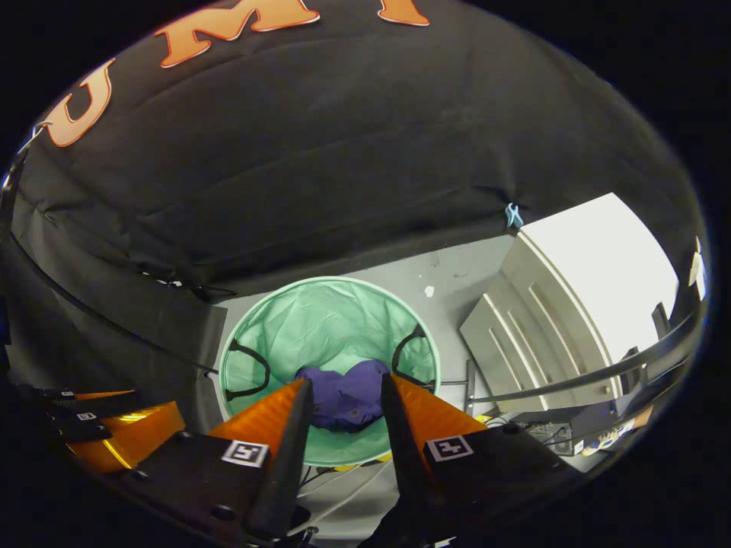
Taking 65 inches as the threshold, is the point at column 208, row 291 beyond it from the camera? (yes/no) no
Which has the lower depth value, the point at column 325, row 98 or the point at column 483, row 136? the point at column 325, row 98
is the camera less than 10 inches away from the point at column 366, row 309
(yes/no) no
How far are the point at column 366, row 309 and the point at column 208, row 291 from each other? 34.3 inches
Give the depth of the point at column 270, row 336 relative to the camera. 22.2 inches
